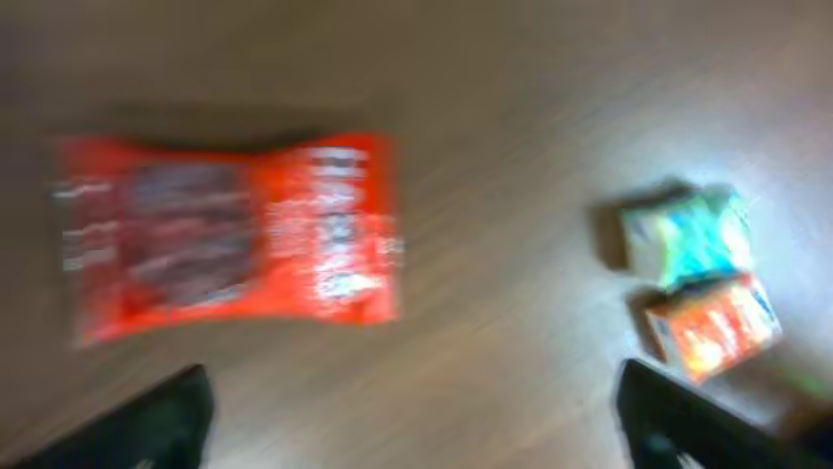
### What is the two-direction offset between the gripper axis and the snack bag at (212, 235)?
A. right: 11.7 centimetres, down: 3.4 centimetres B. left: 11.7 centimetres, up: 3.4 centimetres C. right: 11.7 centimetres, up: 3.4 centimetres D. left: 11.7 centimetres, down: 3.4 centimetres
D

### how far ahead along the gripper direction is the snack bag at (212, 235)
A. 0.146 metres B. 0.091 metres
A

